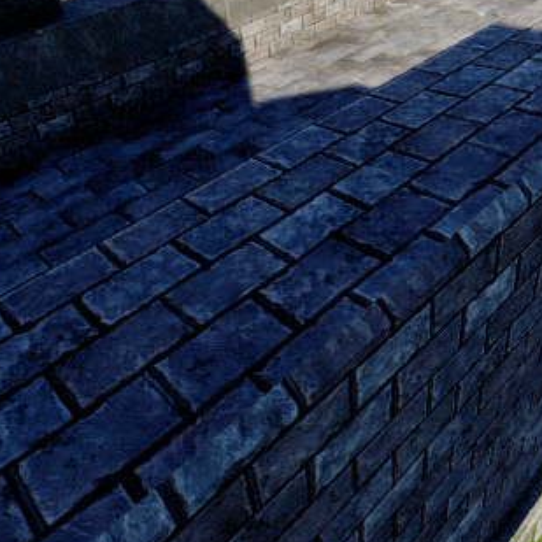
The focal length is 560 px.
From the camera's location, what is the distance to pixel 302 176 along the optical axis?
7.08 feet

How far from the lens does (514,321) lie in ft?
7.92

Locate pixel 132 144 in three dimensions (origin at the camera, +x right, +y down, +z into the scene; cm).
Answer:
(-123, -112, 475)

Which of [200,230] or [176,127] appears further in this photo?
[176,127]

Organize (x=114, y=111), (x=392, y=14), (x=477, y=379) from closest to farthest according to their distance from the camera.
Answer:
(x=477, y=379) → (x=114, y=111) → (x=392, y=14)

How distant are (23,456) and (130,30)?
4411mm

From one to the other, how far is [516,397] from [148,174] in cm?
291

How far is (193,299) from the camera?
1701 millimetres

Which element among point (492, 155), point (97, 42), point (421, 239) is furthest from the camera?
point (97, 42)

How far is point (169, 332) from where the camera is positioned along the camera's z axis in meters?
1.61

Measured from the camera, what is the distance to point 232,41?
18.6 ft

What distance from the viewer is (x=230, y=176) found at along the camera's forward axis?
221cm

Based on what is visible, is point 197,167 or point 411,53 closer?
point 197,167

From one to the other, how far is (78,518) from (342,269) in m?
0.94

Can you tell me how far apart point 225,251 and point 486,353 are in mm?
1134

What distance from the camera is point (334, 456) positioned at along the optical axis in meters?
1.72

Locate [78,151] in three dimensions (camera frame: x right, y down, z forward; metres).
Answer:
(-1.73, -1.08, 4.79)

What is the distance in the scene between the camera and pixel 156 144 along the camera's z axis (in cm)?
473

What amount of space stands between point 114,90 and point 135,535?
178 inches

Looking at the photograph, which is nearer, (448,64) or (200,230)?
(200,230)

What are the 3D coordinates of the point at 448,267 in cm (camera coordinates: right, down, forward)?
(53, -3, 177)

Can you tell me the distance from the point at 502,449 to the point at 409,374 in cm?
149

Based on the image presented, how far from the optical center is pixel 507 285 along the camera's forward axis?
2185 mm
